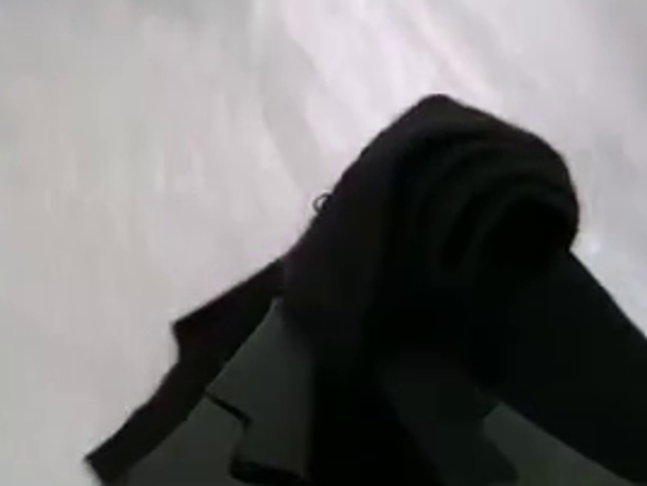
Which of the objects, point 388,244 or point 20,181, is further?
point 20,181

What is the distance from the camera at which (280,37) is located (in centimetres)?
33.4

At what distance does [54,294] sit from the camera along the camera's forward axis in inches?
12.46

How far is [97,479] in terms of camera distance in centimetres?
29.0

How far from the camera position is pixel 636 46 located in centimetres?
30.3

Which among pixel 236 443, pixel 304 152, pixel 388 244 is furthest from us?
pixel 304 152

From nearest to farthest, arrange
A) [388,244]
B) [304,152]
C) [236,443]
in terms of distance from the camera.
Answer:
[236,443], [388,244], [304,152]

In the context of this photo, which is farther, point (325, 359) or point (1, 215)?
point (1, 215)

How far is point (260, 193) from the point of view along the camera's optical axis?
1.029ft

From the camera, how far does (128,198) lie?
0.324 meters

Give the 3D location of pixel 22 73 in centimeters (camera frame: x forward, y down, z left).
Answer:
(35.5, -8.1, 14.3)

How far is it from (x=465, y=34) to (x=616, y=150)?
2.95 inches

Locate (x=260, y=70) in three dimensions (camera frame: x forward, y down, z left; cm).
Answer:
(33.1, -7.4, 2.8)

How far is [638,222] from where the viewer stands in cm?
28.2

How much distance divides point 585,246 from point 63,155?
0.218m

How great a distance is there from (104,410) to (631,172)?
21.4cm

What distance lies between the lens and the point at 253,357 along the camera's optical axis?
0.085 metres

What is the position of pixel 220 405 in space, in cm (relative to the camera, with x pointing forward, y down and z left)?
(7.3, 1.5, 1.0)

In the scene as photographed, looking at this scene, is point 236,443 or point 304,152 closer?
point 236,443

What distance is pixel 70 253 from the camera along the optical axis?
32.1cm

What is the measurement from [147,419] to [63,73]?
16.8cm

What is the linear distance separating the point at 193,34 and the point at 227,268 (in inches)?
4.41

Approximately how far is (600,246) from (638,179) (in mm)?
29
